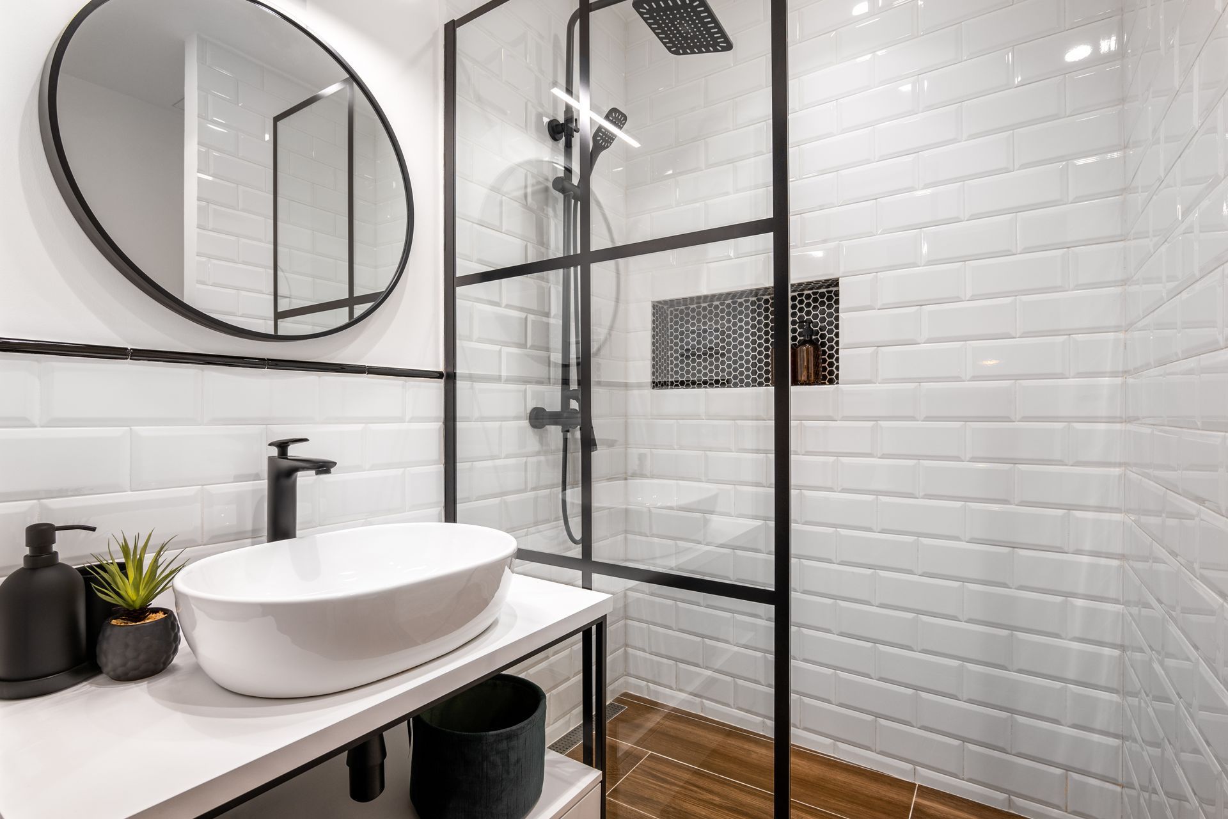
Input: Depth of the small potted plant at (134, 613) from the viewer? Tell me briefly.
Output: Depth: 0.750m.
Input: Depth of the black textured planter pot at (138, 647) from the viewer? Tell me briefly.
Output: Depth: 0.722m.
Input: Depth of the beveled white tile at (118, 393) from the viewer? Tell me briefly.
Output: Depth: 0.871m.
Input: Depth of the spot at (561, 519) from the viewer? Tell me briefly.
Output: Depth: 1.152m.
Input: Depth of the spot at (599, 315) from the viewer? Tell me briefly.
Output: Depth: 1.111m.
